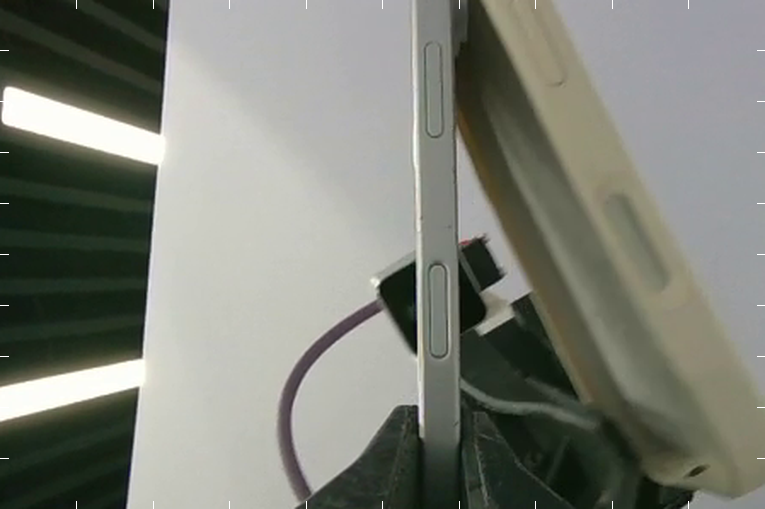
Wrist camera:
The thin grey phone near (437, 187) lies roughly 53mm from the fingertips.
